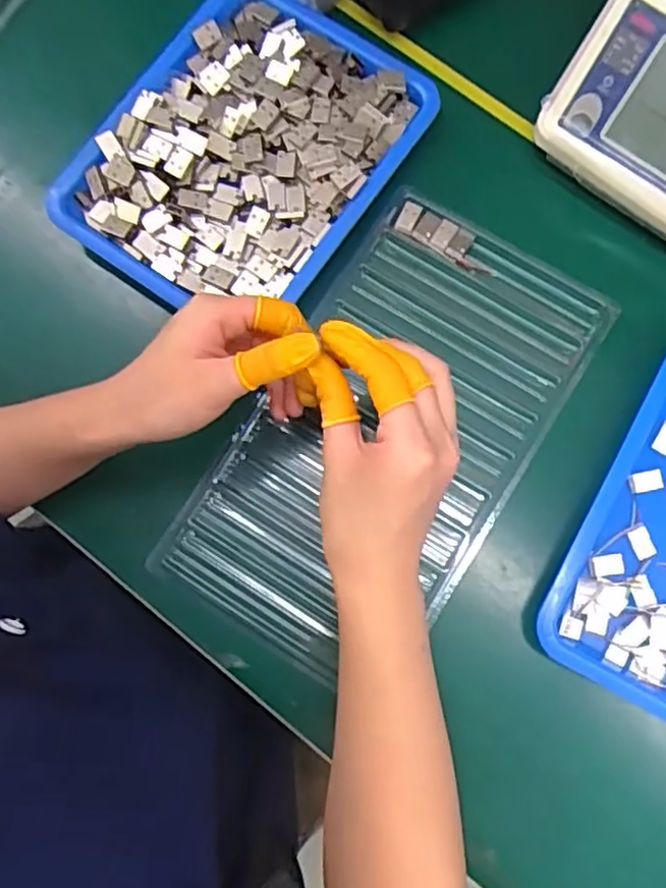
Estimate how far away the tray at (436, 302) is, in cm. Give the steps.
Edges: (517, 249), (256, 634)
Real span ≈ 29.4 cm
Apparent span = √((517 - 256)² + (634 - 249)²) = 465 px
Focal length ≈ 680 px
Depth = focal length · real span / apparent span = 680 · 29.4 / 465 = 43.0 cm
